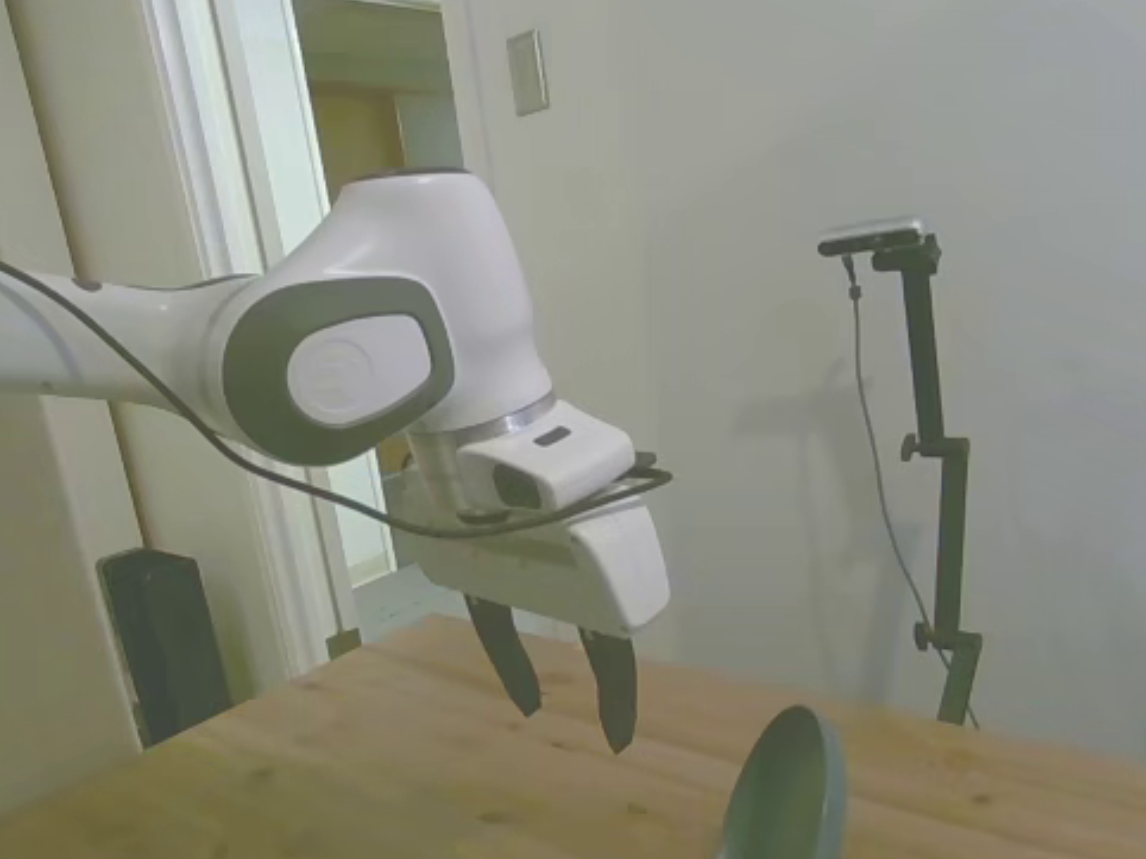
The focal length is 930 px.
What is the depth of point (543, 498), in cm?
47.2
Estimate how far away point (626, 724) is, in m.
0.570
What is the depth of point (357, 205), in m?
0.455
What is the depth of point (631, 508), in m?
0.490
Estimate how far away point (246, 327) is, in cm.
41.9
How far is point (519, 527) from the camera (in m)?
0.524
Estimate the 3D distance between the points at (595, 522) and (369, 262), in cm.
16.8
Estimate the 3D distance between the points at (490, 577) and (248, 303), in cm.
22.0
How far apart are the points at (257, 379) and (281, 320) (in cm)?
2.9
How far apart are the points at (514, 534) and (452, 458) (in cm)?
6.3
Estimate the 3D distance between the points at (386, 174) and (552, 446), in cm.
15.7
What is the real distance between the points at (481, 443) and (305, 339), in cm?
11.2
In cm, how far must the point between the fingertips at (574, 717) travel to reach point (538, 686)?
4.2
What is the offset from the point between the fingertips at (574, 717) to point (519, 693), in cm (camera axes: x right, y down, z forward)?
-3.7, -1.2, 2.0
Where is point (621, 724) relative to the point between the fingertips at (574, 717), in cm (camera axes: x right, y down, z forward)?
2.9, -0.5, -4.1
